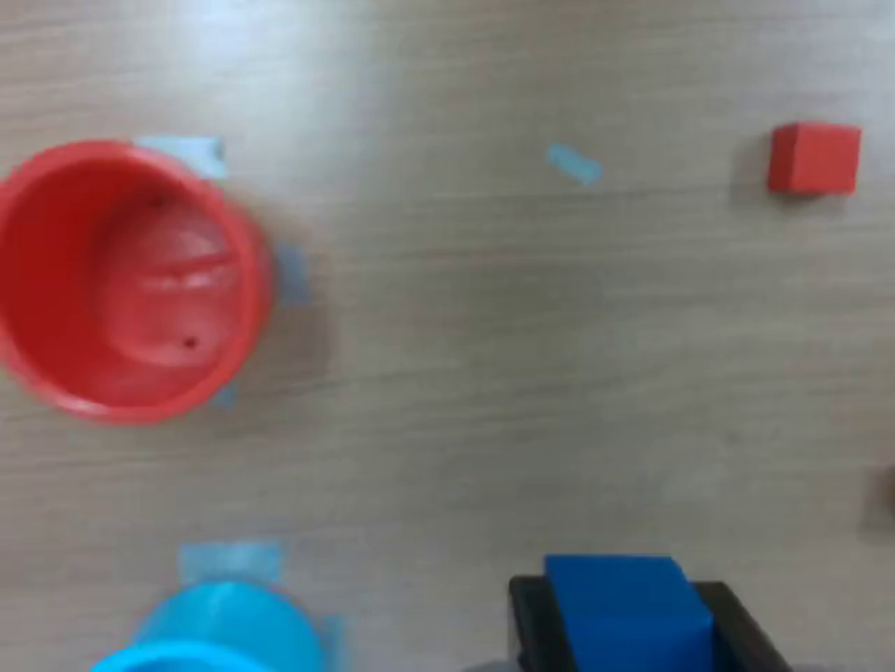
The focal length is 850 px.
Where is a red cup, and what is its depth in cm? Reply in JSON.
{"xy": [137, 273], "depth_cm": 35.2}
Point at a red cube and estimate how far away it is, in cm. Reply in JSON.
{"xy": [815, 154], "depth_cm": 32.9}
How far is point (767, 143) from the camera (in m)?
0.352
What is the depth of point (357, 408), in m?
0.369
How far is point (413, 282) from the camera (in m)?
0.360
